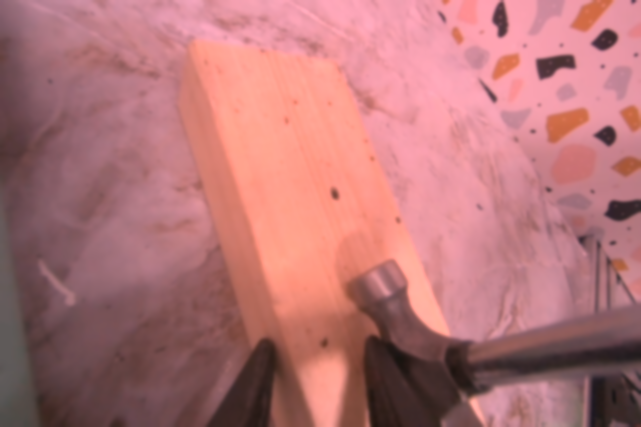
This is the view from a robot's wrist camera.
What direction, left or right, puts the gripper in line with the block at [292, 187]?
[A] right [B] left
B
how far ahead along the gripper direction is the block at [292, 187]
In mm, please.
33 mm.
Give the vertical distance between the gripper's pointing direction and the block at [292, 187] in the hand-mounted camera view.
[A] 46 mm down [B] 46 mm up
B
